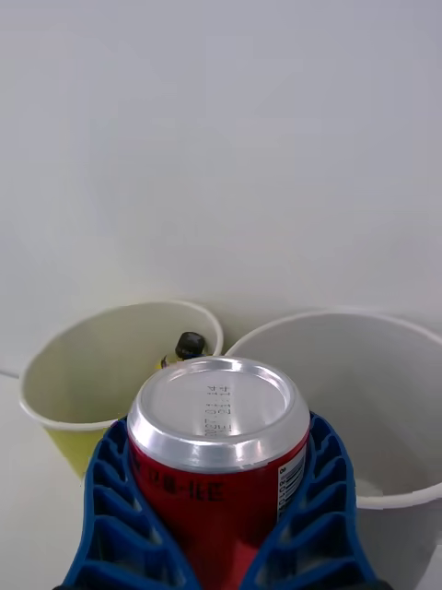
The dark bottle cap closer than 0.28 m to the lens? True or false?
false
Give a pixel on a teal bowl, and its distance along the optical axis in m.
teal bowl not visible
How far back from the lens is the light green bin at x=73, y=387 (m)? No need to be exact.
0.41
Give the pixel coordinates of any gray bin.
x=387, y=387
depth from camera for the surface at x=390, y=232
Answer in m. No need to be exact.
0.32
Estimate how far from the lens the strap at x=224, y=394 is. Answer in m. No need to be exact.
not visible
